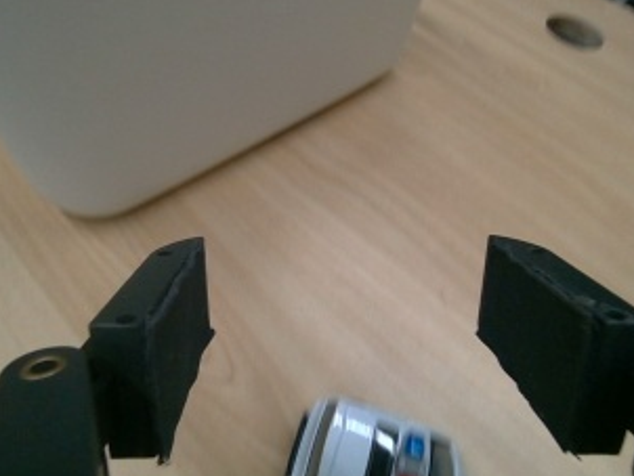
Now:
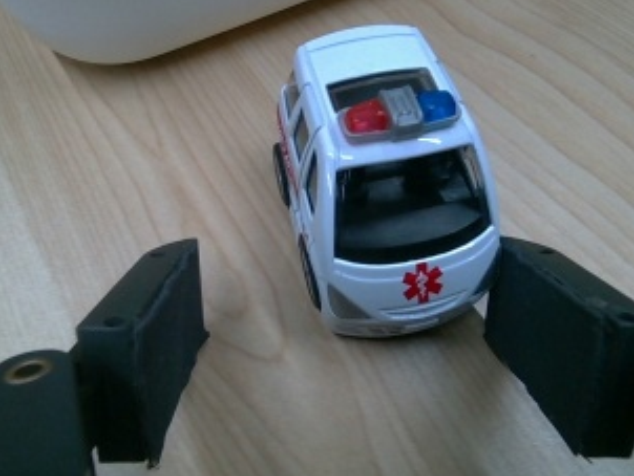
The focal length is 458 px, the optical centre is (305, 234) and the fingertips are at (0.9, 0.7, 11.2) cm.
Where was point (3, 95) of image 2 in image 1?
[28, 241]
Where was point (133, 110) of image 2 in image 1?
[121, 244]
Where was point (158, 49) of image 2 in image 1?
[141, 195]
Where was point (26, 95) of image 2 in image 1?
[44, 239]
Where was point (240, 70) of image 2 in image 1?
[188, 214]
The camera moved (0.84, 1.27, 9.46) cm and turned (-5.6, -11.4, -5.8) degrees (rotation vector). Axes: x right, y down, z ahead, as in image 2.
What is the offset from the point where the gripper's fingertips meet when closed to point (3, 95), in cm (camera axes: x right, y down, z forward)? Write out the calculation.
Same point in image 1: (28, 241)
Lens distortion: small
Without the rotation = (28, 241) rotated by (5.6, 11.4, 5.8) degrees = (142, 176)
Disparity in x = 142 - 3 = 139 px
Pixels from centre = 142 - 305 = -163 px
Depth = (focal length * move right - pixels from centre * move ahead) / disparity = (458 * 0.84 - (-163) * 9.46) / 139 = (384.72 - (-1541.98)) / 139 = 1926.7 / 139 = 13.9 cm
Right of the camera ≈ -9.3 cm
Down from the camera ≈ -4.3 cm
Offset = (right, down, depth) - fingertips = (-9.3, -4.3, 13.9) - (0.9, 0.7, 11.2) = (-10.2, -5.0, 2.7) cm
Between the fingers? no
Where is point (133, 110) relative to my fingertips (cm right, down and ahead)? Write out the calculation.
Same point in image 1: (121, 244)
Lens distortion: small
Without the rotation = (121, 244) rotated by (5.6, 11.4, 5.8) degrees = (222, 187)
Disparity in x = 222 - 133 = 89 px
Pixels from centre = 222 - 305 = -83 px
Depth = (focal length * move right - pixels from centre * move ahead) / disparity = (458 * 0.84 - (-83) * 9.46) / 89 = (384.72 - (-785.18)) / 89 = 1169.9 / 89 = 13.1 cm
Right of the camera = (x - centre x) * depth / focal length = (133 - 305) * 13.1 / 458 = -4.9 cm
Down from the camera = (y - centre y) * depth / focal length = (110 - 234) * 13.1 / 458 = -3.5 cm
Offset = (right, down, depth) - fingertips = (-4.9, -3.5, 13.1) - (0.9, 0.7, 11.2) = (-5.8, -4.2, 1.9) cm
Between the fingers? no
